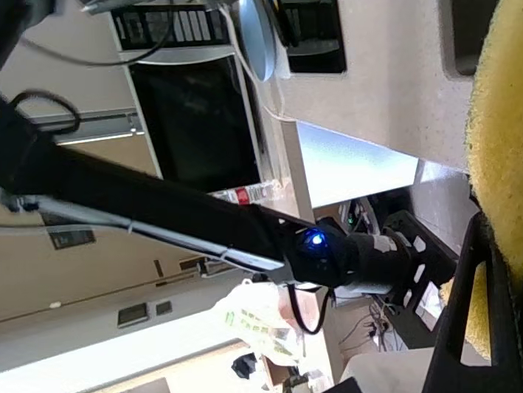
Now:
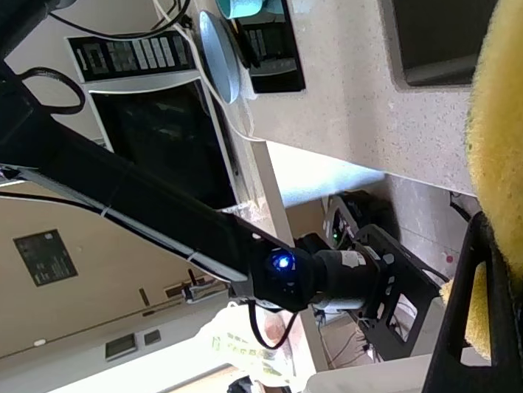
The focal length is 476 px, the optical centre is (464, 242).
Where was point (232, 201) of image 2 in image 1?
[256, 178]
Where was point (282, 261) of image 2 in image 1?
[315, 239]
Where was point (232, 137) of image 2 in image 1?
[262, 115]
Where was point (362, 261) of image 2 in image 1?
[393, 247]
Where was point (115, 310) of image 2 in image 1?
[129, 279]
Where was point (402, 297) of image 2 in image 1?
[431, 285]
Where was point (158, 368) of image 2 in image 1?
[168, 338]
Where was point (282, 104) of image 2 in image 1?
[319, 85]
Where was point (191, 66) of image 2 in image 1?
[226, 42]
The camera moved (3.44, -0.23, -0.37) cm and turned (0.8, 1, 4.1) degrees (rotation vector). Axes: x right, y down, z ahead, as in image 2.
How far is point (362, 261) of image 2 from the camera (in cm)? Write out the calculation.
Same point in image 1: (393, 247)
Lens distortion: small
Corrected for the turn = (393, 247) rotated by (-0.8, -1, -4.1) degrees = (385, 259)
Parallax in x = 385 - 362 = 23 px
Pixels from centre = 385 - 464 = -79 px
Depth = (focal length * move right - pixels from centre * move ahead) / parallax = (476 * 3.44 - (-79) * (-0.37)) / 23 = (1637.44 - 29.23) / 23 = 1608.21 / 23 = 69.9 cm
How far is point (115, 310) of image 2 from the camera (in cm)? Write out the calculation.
Same point in image 1: (129, 279)
Lens distortion: small
Corrected for the turn = (129, 279) rotated by (-0.8, -1, -4.1) degrees = (120, 311)
Parallax in x = 120 - 115 = 5 px, too small to triangulate
Depth ~ 302.6 cm
